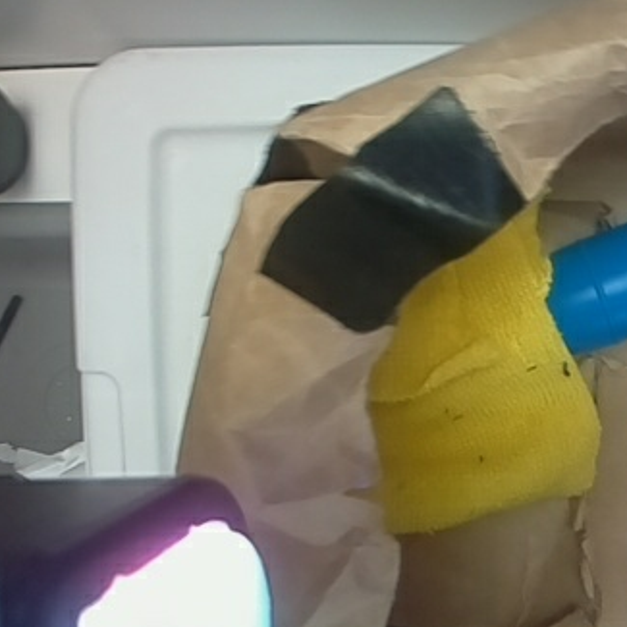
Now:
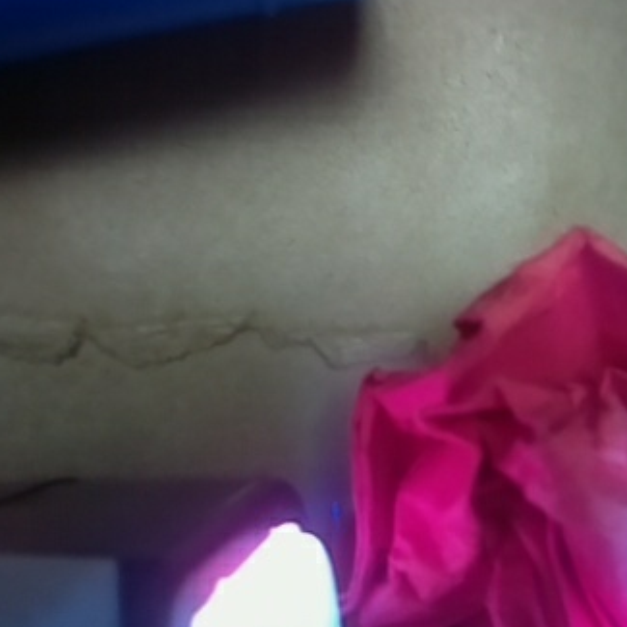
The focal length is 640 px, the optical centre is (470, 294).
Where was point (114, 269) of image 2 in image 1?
out of view
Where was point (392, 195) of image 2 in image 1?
out of view
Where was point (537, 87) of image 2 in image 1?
out of view
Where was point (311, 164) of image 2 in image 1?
out of view
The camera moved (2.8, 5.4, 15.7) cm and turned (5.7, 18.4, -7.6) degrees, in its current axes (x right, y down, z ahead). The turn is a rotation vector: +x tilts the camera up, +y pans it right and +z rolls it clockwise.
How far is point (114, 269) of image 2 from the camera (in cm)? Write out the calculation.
Match in image 1: out of view, so can't triangulate
Depth: about 6.6 cm
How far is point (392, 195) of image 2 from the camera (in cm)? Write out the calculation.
Match in image 1: out of view, so can't triangulate
Depth: about 7.4 cm
